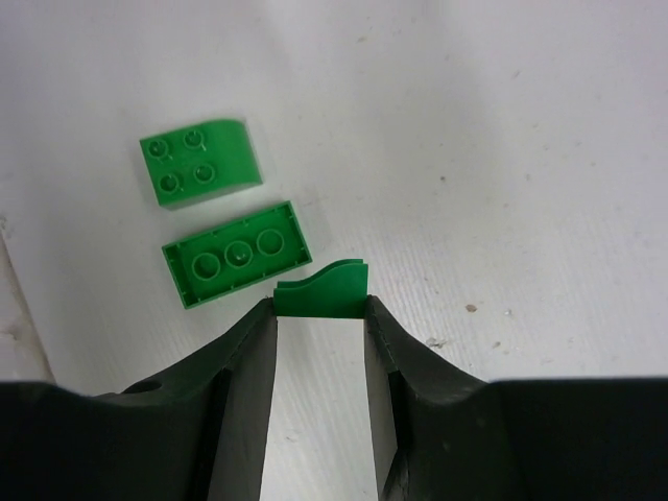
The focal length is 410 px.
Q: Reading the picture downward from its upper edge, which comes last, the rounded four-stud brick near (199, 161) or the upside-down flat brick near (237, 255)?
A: the upside-down flat brick
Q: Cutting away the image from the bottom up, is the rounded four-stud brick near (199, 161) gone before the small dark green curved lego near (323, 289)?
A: no
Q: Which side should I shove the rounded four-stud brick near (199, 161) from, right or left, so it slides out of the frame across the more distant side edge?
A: left
